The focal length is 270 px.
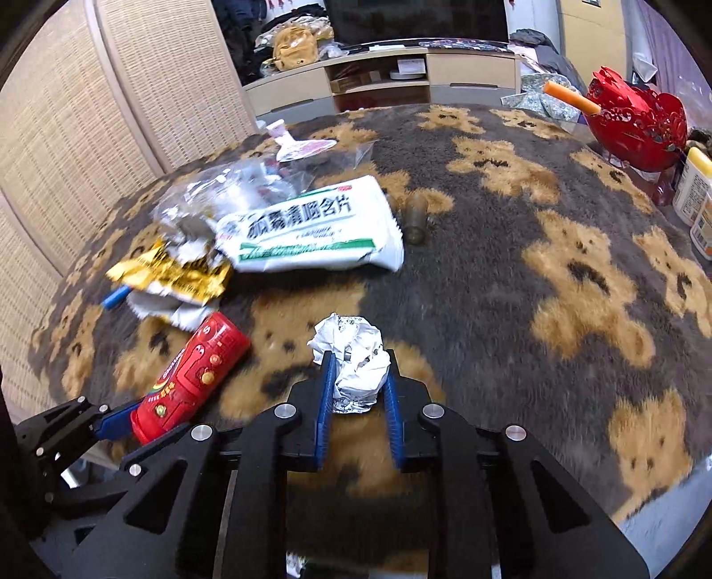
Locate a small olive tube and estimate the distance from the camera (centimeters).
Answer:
[416, 218], 18.3 centimeters

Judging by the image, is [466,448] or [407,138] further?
[407,138]

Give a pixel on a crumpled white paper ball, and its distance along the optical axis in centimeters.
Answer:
(354, 361), 11.1 centimeters

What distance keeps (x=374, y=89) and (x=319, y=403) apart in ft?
5.157

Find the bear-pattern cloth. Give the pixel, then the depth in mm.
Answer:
[490, 267], 151 mm

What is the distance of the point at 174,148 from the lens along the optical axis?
62.6 centimetres

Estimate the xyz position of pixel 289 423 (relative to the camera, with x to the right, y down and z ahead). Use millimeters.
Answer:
(-19, 38, 73)

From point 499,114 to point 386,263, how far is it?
0.366 meters

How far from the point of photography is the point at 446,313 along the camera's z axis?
14.0 centimetres

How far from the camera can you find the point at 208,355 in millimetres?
126

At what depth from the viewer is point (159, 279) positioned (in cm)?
15.0

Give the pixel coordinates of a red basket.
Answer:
[637, 125]

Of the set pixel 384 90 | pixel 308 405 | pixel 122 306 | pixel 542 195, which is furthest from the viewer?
pixel 384 90

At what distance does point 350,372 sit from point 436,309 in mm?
61

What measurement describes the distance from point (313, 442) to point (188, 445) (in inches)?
1.41

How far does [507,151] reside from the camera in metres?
0.236

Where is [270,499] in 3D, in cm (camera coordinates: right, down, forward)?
(-1.9, 4.6, 4.6)

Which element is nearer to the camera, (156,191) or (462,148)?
(462,148)

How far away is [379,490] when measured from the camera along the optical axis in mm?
95

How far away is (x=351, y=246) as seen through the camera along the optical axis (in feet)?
0.508

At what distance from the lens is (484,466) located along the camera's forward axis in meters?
0.061
